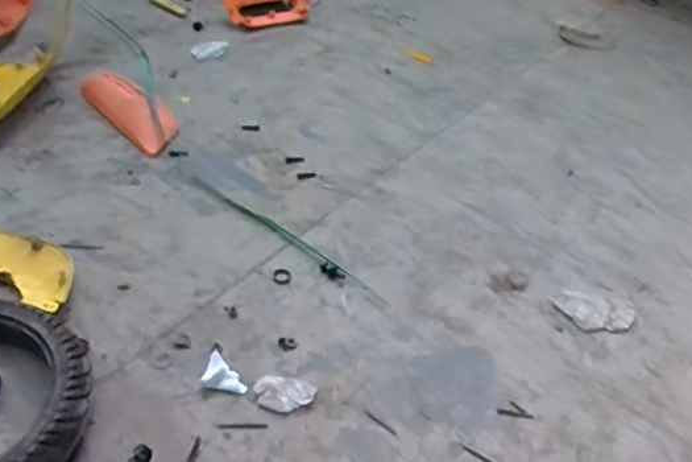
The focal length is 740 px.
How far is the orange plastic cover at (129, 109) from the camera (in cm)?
151.2
